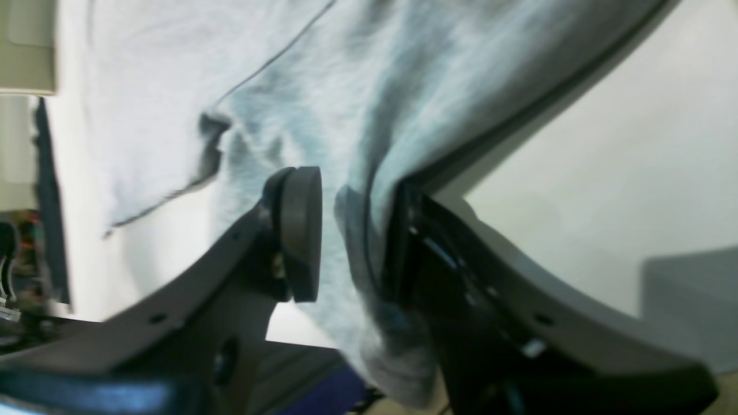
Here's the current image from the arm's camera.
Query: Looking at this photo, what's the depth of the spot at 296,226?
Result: Approx. 0.084m
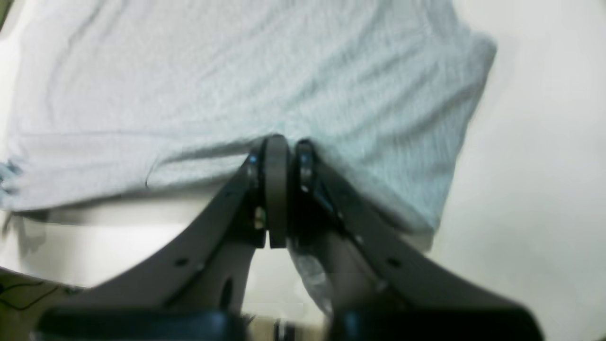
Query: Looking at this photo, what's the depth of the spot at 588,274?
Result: Approx. 0.164m
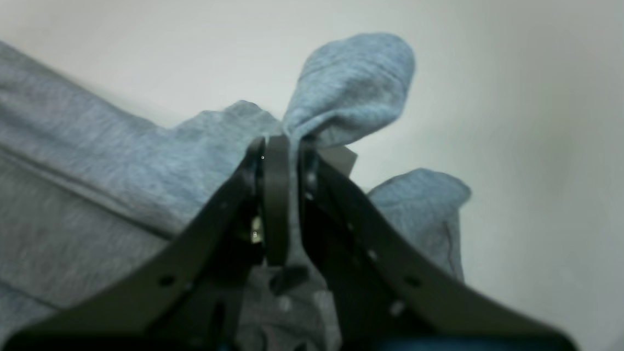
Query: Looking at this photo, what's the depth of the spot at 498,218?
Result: Approx. 0.208m
